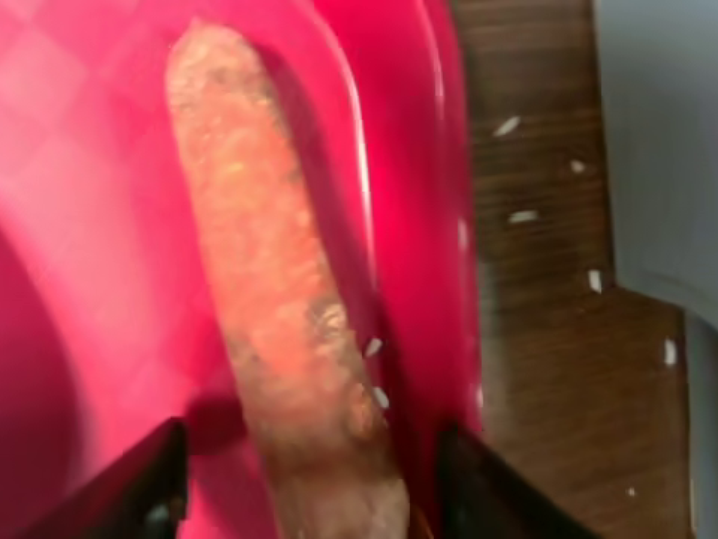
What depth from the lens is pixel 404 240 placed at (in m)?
0.094

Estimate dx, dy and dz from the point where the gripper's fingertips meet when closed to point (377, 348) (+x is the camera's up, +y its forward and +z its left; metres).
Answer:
(0.018, 0.007, -0.013)

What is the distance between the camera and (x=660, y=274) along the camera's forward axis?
10.9 centimetres

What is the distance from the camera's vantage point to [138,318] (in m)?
0.088

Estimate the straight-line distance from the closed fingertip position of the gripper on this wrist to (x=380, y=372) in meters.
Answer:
0.021

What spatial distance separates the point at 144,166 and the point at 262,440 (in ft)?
0.170

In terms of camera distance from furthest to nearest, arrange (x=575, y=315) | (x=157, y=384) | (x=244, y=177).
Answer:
(x=575, y=315), (x=157, y=384), (x=244, y=177)

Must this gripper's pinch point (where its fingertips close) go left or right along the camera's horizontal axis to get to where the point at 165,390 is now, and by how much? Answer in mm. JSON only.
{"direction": "left", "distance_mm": 29}

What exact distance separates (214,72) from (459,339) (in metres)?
0.062

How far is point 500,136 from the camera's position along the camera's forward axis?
0.348 feet

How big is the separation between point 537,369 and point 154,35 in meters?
0.109

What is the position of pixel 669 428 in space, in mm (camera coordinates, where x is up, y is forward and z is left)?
(-43, 138, -83)

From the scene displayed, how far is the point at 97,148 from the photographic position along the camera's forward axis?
0.081 m

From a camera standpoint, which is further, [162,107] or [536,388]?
[536,388]

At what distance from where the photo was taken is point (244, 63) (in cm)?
7.0

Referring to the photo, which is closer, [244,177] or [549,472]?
[244,177]

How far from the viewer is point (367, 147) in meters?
0.093

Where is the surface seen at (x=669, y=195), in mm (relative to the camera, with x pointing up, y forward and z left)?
(15, 102, -62)

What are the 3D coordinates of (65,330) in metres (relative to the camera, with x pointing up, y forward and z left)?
(-0.011, 0.085, 0.054)

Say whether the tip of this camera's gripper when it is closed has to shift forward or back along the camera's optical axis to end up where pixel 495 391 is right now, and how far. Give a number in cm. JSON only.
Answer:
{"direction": "forward", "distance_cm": 2.4}

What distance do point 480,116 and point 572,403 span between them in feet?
0.244

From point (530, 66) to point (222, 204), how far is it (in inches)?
2.89

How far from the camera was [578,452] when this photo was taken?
130mm

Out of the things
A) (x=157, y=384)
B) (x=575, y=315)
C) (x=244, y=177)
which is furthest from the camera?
(x=575, y=315)

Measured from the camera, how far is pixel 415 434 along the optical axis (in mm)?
103

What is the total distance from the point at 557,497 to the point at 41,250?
13.4cm
